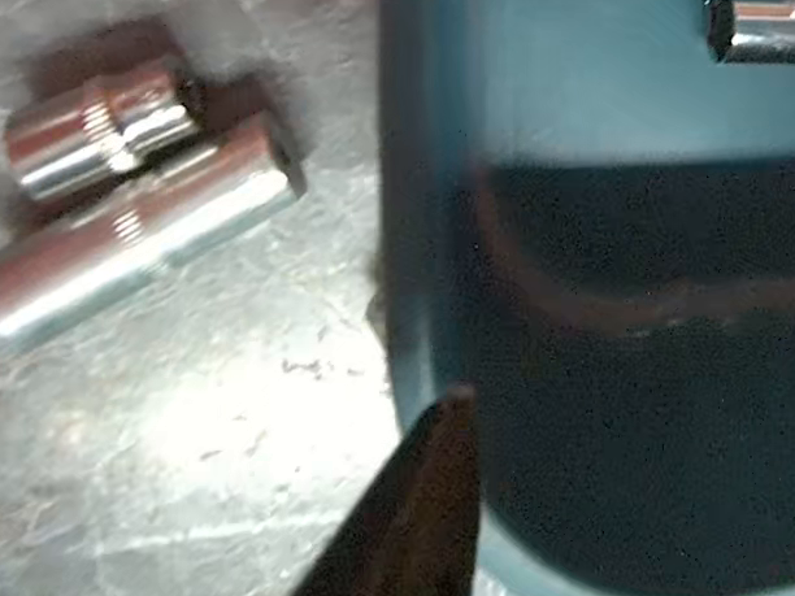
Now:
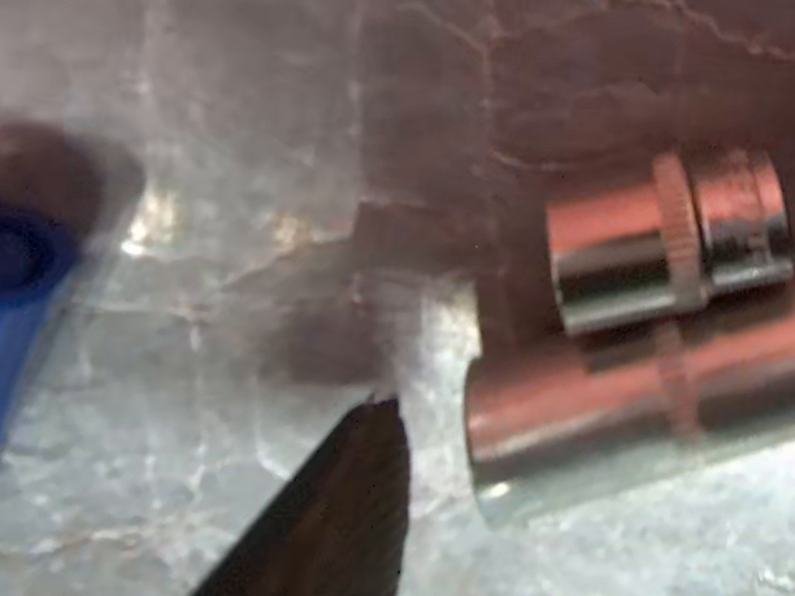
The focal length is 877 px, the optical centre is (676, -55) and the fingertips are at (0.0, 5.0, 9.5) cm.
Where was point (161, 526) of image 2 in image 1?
out of view
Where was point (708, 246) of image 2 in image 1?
[126, 128]
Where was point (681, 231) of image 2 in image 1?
[101, 124]
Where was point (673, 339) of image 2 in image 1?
[128, 197]
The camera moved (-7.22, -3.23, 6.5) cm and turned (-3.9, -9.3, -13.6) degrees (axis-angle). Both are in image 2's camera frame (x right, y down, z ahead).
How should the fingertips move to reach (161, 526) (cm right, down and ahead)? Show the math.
In image 1: out of view, so can't triangulate
Estimated depth ≈ 10.6 cm
Right of the camera ≈ -6.2 cm
Down from the camera ≈ 6.6 cm
Offset = (right, down, depth) − fingertips = (-6.2, 6.6, 10.6) − (0.0, 5.0, 9.5) = (-6.2, 1.6, 1.1) cm
Would closing now pinch that exact spot? no
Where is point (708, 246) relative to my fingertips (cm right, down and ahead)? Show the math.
In image 1: (126, 128)
Lens distortion: small
With the camera's turn undone = (126, 128) rotated by (3.9, 9.3, 13.6) degrees = (292, -52)
Shift in x = 292 − 708 = -416 px
Pixels from centre = 292 − 676 = -384 px
Depth = (focal length × move right − pixels from centre × move ahead) / shift = (877 × (-7.22) − (-384) × 6.5) / (-416) = (-6331.94 − (-2496)) / (-416) = -3835.94 / (-416) = 9.2 cm
Right of the camera ≈ 0.3 cm
Down from the camera ≈ 3.0 cm
Offset = (right, down, depth) − fingertips = (0.3, 3.0, 9.2) − (0.0, 5.0, 9.5) = (0.3, -2.0, -0.3) cm
Would closing now pinch that exact spot? no
